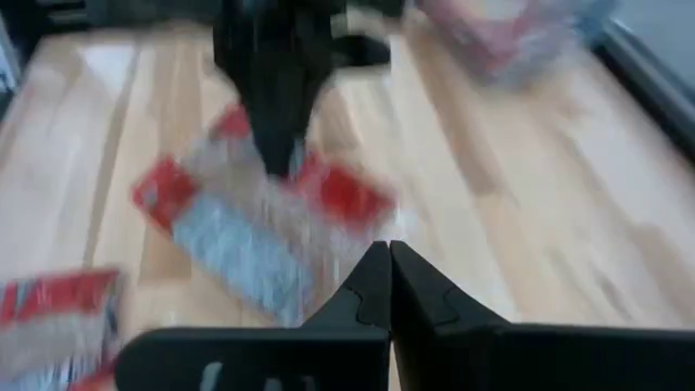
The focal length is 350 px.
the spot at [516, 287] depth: 29.2cm.
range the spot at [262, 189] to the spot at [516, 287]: 22.0cm.
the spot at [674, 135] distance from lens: 36.8cm.
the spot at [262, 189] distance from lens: 22.3cm.
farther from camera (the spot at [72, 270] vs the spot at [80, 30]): The spot at [80, 30].
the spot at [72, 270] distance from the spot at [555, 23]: 56.3cm.
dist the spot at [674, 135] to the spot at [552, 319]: 25.9cm.
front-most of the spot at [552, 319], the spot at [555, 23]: The spot at [552, 319].
